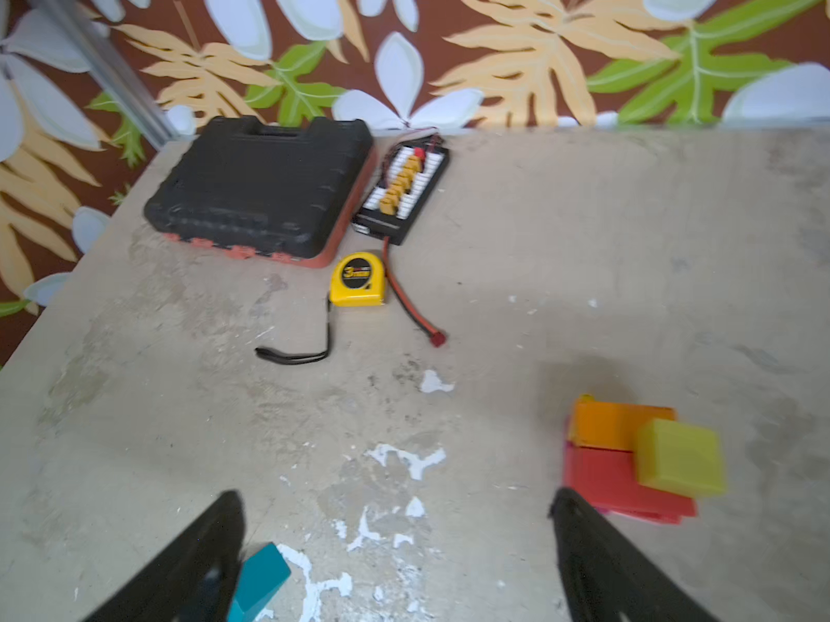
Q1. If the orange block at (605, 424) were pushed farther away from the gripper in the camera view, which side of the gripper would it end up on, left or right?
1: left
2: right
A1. 2: right

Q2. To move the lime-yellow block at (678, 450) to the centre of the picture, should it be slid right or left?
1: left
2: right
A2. 1: left

